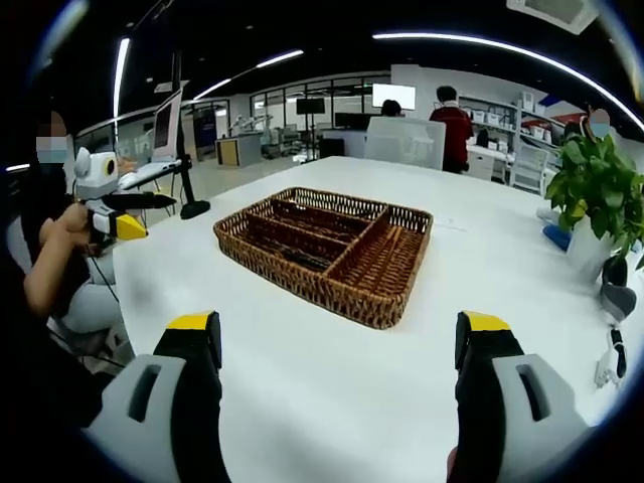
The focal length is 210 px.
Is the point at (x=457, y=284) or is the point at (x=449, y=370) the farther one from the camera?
the point at (x=457, y=284)
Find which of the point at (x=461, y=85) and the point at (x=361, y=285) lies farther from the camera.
the point at (x=461, y=85)
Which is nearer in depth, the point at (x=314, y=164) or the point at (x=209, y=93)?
the point at (x=314, y=164)
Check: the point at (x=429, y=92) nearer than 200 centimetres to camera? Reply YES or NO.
NO
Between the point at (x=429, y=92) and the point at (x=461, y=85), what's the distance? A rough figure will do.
85 centimetres
